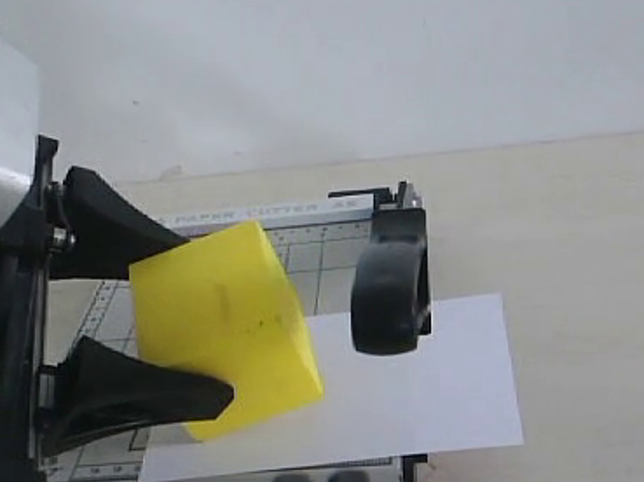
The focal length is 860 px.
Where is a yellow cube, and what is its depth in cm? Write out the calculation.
Location: (217, 304)
Edges: (189, 243), (253, 422)
Apparent span = sqrt((253 - 189)^2 + (422 - 243)^2) = 190 px
True span ≈ 8.2 cm
Depth = focal length * true span / apparent span = 860 * 8.2 / 190 = 37.1 cm
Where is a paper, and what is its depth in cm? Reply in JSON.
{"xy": [442, 397], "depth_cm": 37.4}
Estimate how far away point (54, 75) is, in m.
0.645
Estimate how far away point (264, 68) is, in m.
0.627
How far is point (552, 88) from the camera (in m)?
0.618
